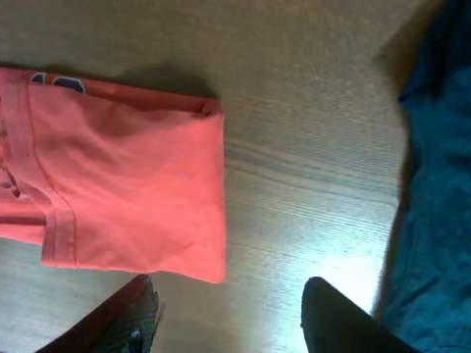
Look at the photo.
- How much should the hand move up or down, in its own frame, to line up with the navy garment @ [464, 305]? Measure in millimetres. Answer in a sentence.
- In the gripper's own frame, the navy garment @ [464, 305]'s up/down displacement from the approach line is 151 millimeters down.
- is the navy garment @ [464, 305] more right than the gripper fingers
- yes
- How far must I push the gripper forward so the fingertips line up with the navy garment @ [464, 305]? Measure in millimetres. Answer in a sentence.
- Projected onto the approach axis, the distance from the fingertips to the navy garment @ [464, 305] comes to 137 millimeters.
